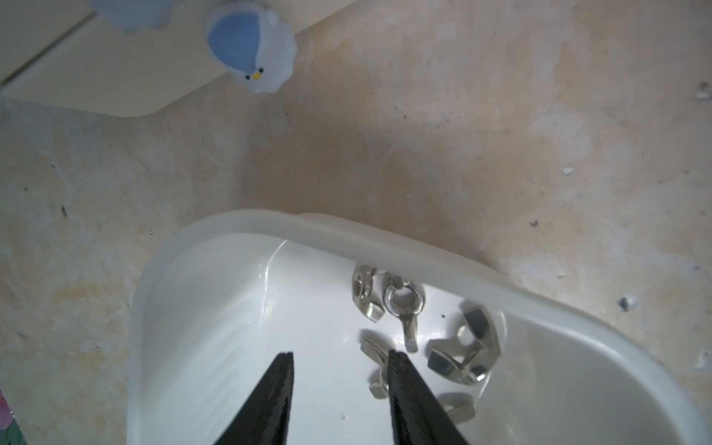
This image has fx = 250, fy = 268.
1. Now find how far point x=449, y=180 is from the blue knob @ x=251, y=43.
0.093 metres
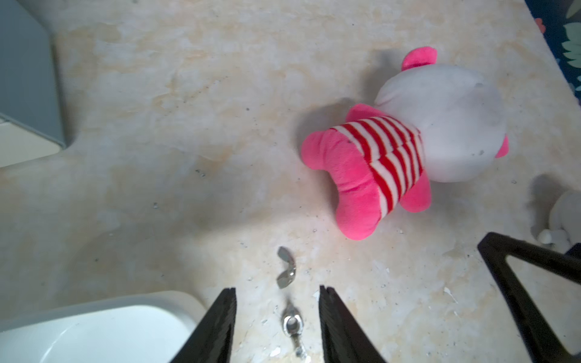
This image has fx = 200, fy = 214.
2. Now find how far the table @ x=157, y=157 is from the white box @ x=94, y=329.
0.152 metres
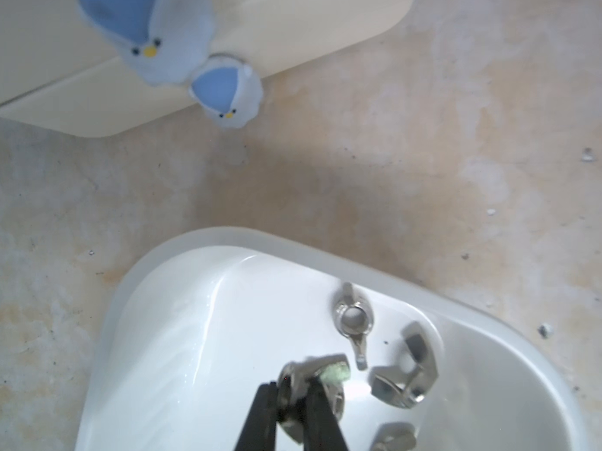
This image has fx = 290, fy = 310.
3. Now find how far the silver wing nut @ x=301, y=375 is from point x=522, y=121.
0.144 metres
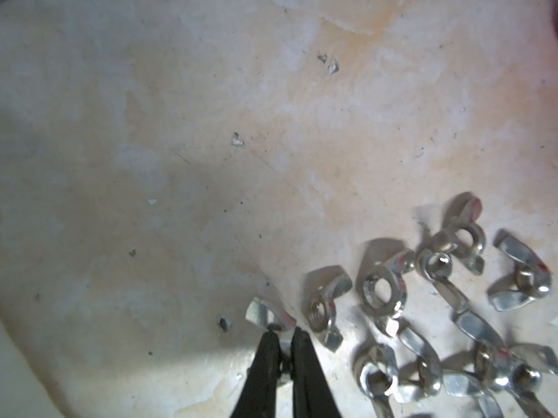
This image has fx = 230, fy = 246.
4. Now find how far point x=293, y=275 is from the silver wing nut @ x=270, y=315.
0.019 metres
